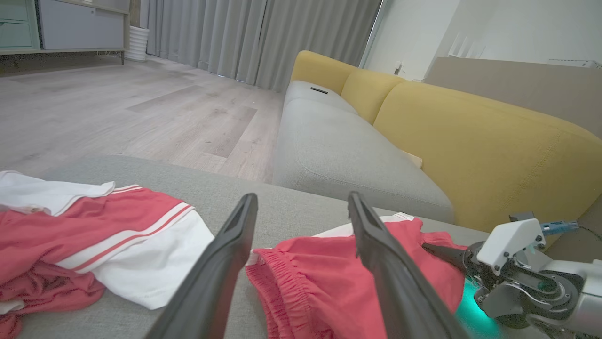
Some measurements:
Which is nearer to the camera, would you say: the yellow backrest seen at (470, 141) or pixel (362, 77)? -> yellow backrest seen at (470, 141)
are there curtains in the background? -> yes, there are grey curtains at the back of the room.
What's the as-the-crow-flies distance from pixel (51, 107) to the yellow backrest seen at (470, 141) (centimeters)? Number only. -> 198.0
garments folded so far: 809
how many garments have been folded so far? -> 809 garments
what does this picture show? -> a robot's view of red and white clothes lying on a grey surface, with gripper fingers in front and a second robot gripper on the right.
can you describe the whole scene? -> red and white clothing is spread on a grey padded surface, with two dark gripper fingers reaching in from the bottom and another robot gripper at the right. behind it is a long grey seat with a yellow back. farther off there's a pale wood floor, grey curtains and a low cabinet.
